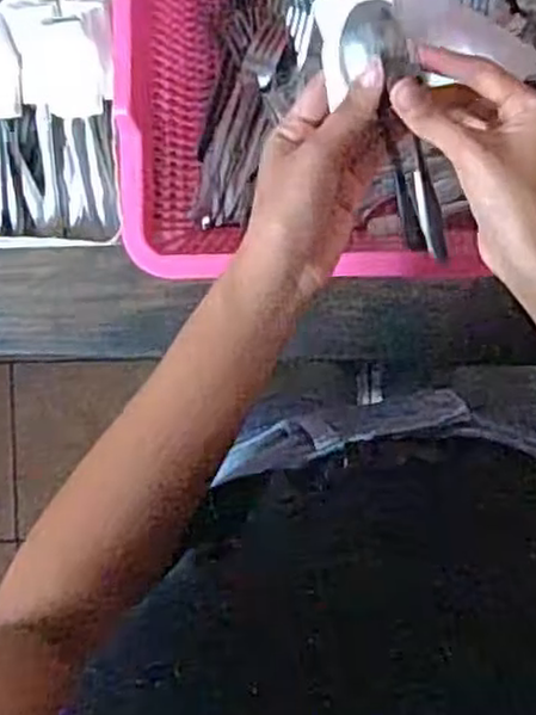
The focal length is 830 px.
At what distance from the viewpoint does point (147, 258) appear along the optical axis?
54.6 centimetres

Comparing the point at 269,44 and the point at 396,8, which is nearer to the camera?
the point at 396,8

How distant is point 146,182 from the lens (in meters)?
0.55

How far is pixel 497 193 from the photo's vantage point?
0.41m

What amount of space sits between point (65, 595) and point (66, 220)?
0.33 metres

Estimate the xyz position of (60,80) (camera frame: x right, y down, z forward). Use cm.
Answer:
(-15.9, -21.0, 60.1)

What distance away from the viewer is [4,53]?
0.59m

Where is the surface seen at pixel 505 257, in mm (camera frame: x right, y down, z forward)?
(120, -52, 419)

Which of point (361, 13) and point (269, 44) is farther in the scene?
point (269, 44)

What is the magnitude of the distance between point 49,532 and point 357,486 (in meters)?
0.15

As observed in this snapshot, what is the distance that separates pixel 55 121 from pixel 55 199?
0.206 ft

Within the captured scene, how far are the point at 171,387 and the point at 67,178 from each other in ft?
0.94

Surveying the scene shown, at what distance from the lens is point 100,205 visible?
0.64 metres

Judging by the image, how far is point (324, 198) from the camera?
41.8cm

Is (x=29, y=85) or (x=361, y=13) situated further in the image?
(x=29, y=85)

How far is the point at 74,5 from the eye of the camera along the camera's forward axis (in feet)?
1.88

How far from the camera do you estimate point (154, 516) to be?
1.396 feet

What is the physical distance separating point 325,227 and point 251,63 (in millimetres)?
226

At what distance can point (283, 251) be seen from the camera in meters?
0.41

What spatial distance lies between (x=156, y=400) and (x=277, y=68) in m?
0.29

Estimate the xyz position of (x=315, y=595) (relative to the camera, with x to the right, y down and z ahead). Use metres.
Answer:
(0.022, 0.109, 0.421)
